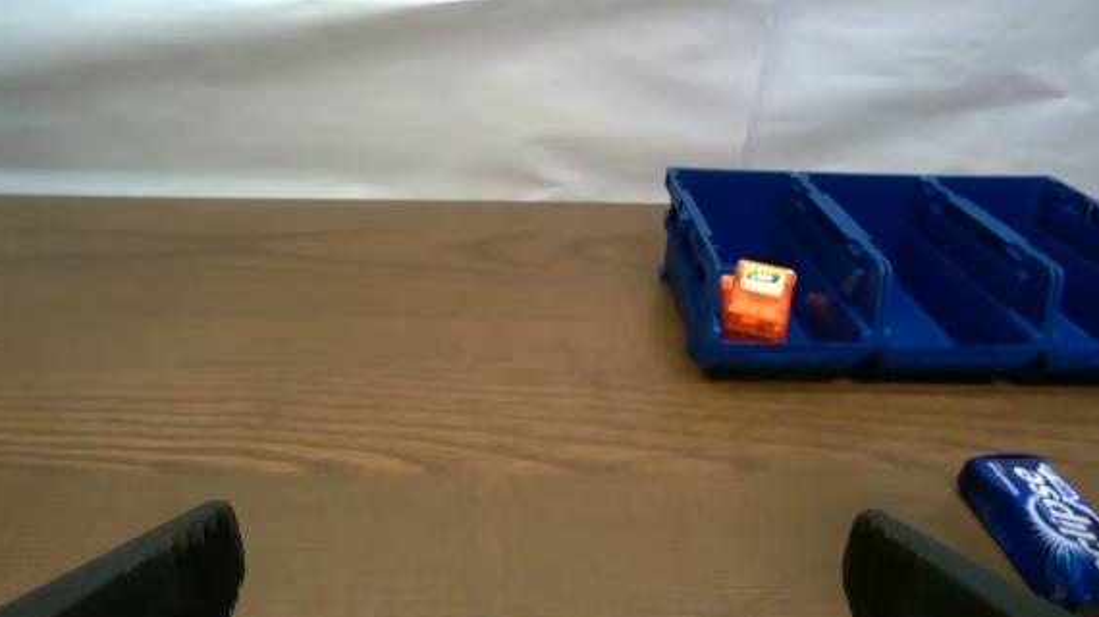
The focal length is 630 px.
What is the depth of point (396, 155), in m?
0.580
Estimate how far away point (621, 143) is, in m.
0.573
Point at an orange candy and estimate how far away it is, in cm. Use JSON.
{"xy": [756, 292], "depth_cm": 38.9}
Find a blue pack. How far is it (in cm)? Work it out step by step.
Location: (1076, 565)
Opposite edges: (1024, 576), (1091, 512)
Apparent size = √((1091 − 1024)² + (576 − 512)²) = 93 px
Actual size ≈ 4.1 cm
Distance from the camera = focal length × actual size ÷ apparent size = 630 × 4.1 ÷ 93 = 27.8 cm
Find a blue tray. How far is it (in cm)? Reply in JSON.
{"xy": [978, 276], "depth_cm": 40.4}
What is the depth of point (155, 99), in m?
0.553
